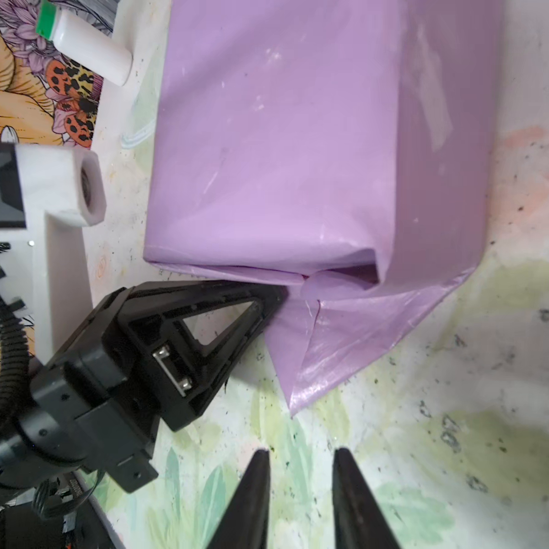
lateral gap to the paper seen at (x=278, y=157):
Left by 0.5 cm
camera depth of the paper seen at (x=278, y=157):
9.4 cm
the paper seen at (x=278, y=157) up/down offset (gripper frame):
Up by 7.9 cm
